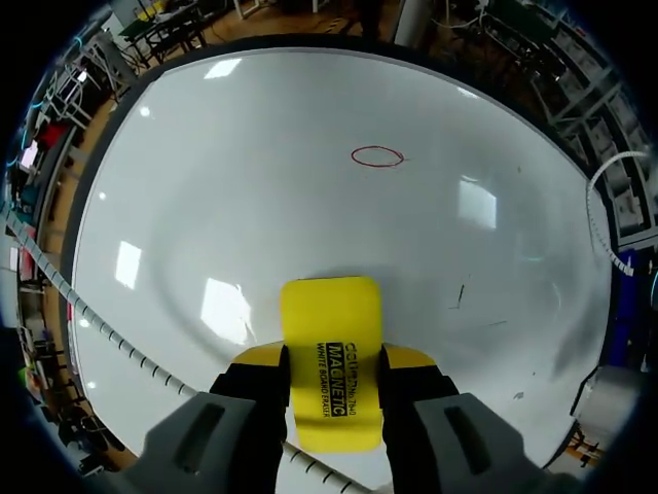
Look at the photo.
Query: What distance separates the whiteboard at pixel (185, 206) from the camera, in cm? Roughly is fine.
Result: Close to 14 cm.
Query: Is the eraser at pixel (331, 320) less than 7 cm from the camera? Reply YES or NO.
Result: NO
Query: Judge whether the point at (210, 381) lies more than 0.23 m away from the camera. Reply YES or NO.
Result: NO
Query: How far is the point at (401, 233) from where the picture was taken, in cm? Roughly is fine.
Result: Maybe 14 cm.
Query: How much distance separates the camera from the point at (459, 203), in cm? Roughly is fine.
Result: About 14 cm.
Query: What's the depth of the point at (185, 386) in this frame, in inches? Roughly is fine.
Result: The camera is 5 in from the point at (185, 386).
